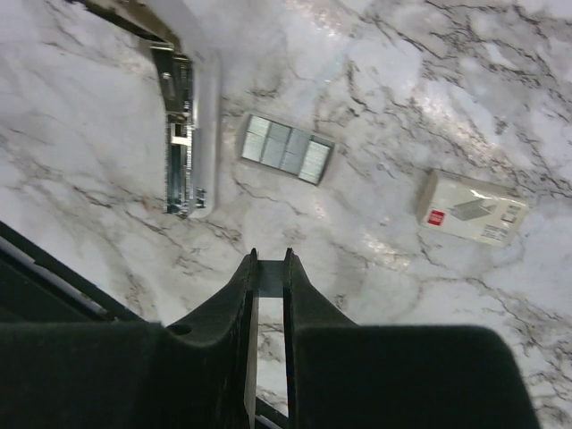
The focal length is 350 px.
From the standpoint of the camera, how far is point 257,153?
21.5 cm

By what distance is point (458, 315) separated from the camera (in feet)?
0.810

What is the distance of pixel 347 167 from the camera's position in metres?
0.218

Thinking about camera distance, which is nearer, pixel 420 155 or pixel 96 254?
pixel 420 155

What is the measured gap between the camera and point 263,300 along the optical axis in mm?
265

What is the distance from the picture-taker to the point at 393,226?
9.00 inches

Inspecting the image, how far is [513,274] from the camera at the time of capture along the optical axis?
9.06 inches

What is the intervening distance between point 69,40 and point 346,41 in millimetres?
167

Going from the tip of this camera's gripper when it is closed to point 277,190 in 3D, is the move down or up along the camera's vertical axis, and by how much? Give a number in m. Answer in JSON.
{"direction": "up", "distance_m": 0.036}

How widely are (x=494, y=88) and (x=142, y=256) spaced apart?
0.255 metres

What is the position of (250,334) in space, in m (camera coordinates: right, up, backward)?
(-0.010, -0.030, -0.088)

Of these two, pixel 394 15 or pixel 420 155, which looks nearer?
pixel 394 15

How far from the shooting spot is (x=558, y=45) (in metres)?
0.180

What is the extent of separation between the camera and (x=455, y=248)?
0.750ft

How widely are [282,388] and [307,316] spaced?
0.802 ft

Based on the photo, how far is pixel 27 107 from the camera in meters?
0.231

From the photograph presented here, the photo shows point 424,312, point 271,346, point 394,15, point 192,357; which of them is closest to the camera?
point 192,357

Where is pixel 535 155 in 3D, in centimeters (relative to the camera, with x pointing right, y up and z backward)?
(14.4, 3.6, -20.1)

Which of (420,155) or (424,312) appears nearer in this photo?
(420,155)

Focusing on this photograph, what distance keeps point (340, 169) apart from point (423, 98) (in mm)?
62

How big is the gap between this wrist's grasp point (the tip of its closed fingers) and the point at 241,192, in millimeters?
95

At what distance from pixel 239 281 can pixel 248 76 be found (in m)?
0.141

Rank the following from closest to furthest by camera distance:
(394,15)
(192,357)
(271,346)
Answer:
(192,357), (394,15), (271,346)

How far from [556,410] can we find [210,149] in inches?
12.65

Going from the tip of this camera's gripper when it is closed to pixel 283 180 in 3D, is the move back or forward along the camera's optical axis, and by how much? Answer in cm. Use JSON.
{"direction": "forward", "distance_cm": 7.8}

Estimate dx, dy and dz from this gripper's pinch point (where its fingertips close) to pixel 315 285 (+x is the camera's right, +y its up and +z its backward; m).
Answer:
(0.026, -0.030, -0.104)

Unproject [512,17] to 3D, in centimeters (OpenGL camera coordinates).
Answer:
(11.5, 10.2, -17.9)
